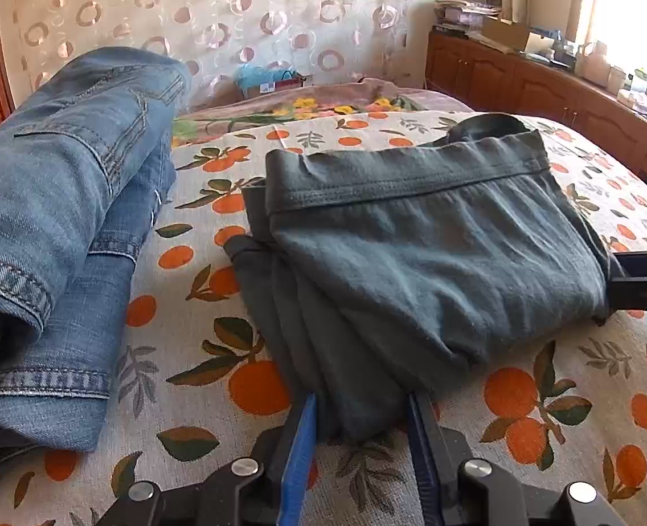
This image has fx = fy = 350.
- pixel x=327, y=229 depth (from camera) (centimetres): 13.9
- pixel x=596, y=135 camera range (centimetres): 104.2
- distance camera to pixel x=256, y=91 (centimetres): 161.8
